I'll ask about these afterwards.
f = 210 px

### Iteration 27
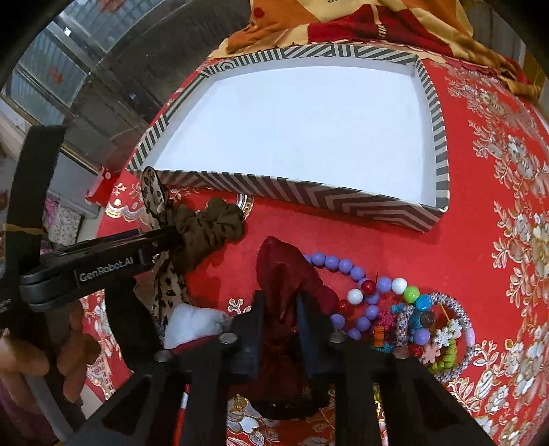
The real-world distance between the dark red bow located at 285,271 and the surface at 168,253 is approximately 108 mm.

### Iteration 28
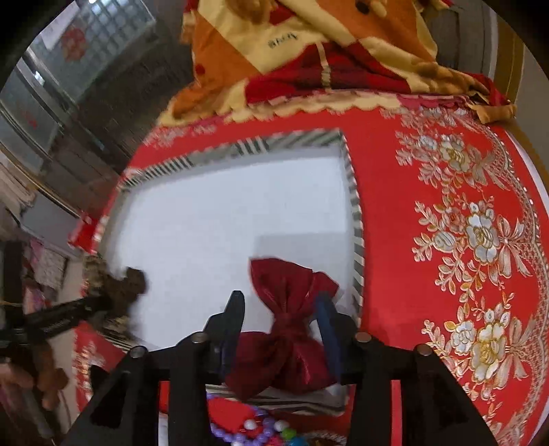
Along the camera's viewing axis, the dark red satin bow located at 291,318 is 137 mm out.
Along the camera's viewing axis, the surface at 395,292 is 144 mm out.

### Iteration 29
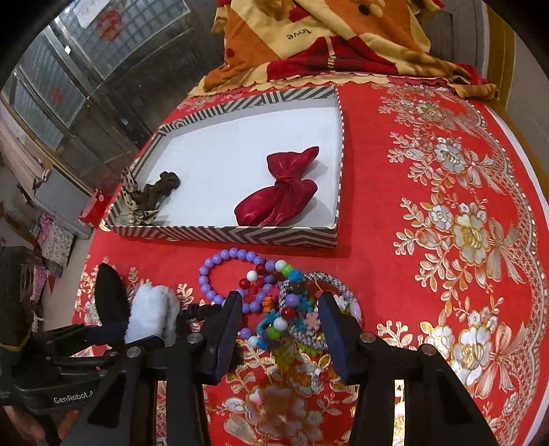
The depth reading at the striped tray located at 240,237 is 182 mm.
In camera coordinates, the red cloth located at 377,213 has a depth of 177 mm.
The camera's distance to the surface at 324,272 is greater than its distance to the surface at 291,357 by 22 mm.

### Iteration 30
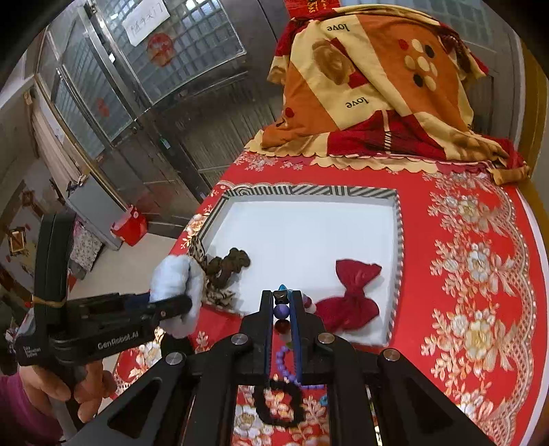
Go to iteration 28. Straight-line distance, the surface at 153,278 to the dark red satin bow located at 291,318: 168 mm.

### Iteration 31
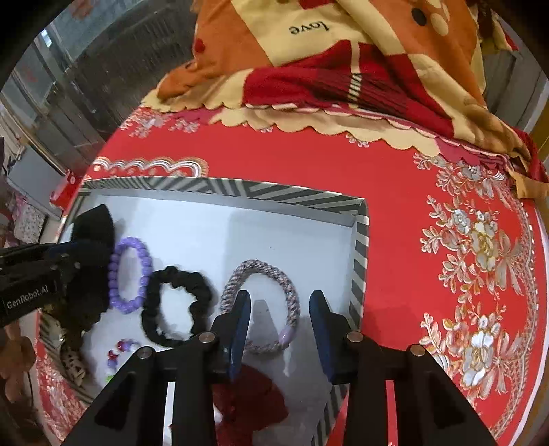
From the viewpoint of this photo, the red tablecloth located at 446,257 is 137 mm away.
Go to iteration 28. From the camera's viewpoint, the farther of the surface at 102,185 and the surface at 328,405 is the surface at 102,185.
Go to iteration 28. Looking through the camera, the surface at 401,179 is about 181 mm away.
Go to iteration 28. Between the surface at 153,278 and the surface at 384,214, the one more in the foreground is the surface at 384,214.
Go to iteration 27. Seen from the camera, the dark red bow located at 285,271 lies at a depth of 115 mm.
